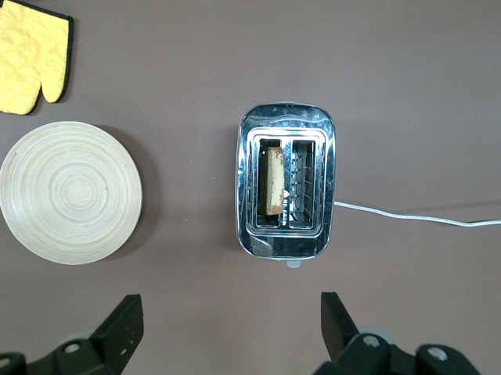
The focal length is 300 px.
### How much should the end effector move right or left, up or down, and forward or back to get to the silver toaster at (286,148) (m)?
Right: 0.067 m, up: 0.086 m and forward: 0.323 m.

